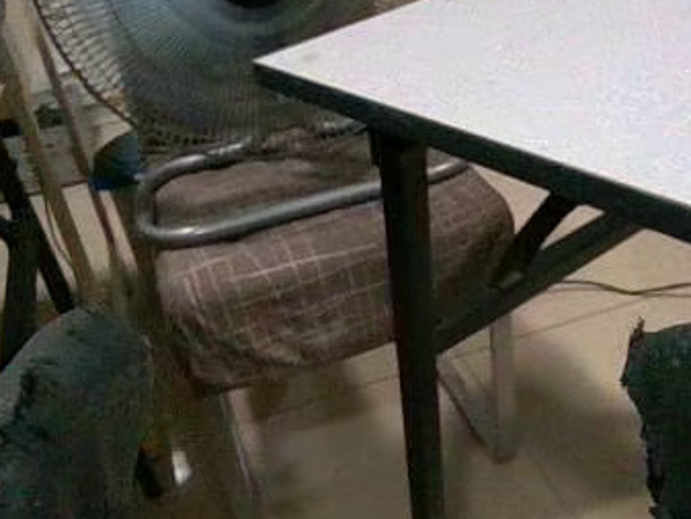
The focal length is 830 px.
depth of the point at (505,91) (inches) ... 16.0
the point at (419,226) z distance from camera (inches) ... 23.0
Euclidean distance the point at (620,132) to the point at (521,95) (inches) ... 2.7
